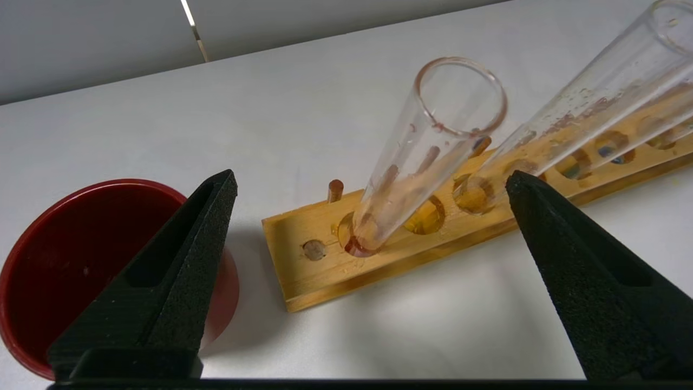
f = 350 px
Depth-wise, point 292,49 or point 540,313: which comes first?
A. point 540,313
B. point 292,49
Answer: A
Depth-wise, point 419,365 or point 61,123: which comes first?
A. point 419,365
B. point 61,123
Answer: A
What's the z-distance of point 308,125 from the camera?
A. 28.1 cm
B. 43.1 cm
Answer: A
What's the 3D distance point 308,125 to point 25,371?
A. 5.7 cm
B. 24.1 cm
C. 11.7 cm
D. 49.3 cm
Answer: B
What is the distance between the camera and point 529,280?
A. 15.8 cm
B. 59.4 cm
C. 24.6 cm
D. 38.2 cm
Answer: C
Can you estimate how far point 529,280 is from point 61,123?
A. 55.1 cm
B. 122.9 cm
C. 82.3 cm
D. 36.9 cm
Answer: D
